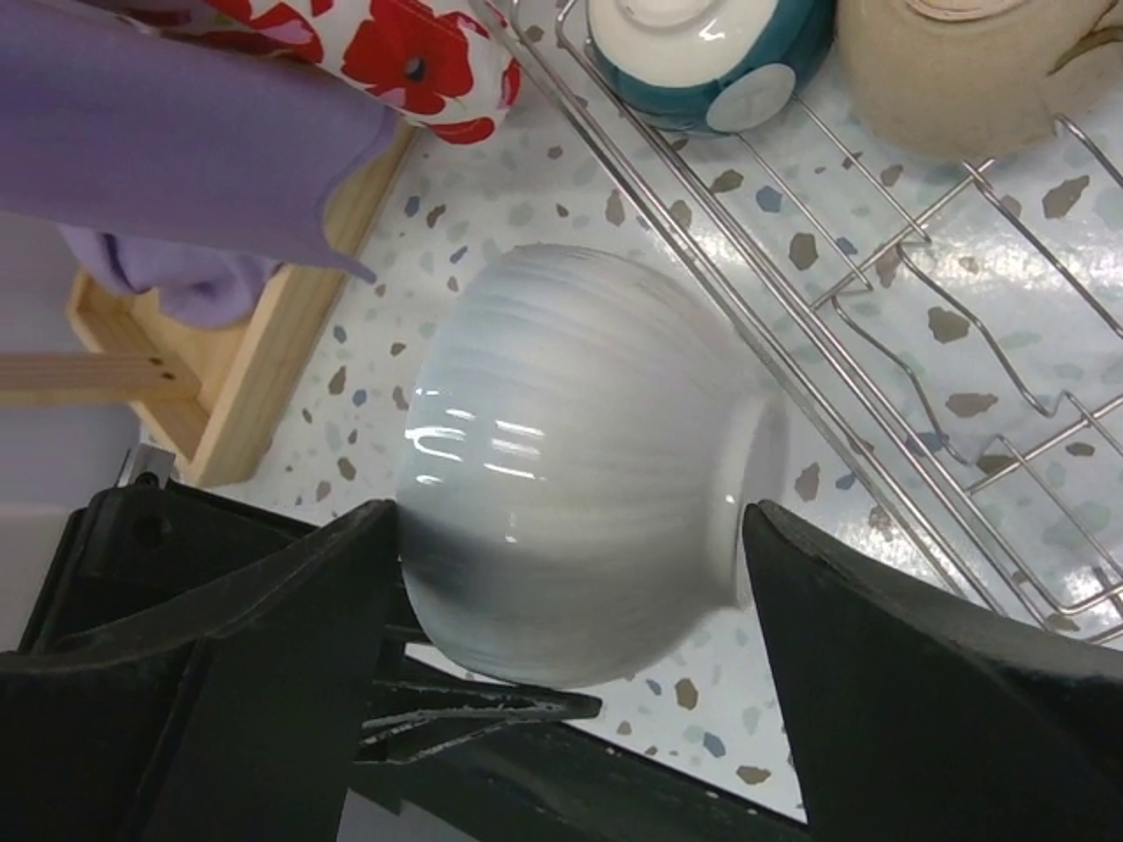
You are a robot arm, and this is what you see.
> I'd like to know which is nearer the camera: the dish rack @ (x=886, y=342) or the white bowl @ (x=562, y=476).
white bowl
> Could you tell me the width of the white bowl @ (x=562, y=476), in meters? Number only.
0.071
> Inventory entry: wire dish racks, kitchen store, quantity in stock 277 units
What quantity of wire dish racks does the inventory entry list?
277 units
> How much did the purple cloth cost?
I can't tell the cloth's price from the photo.
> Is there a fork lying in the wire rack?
No, there is no fork visible in the wire rack.
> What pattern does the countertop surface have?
It has a terrazzo-like pattern of scattered brown, grey and blue flecks on a pale background.
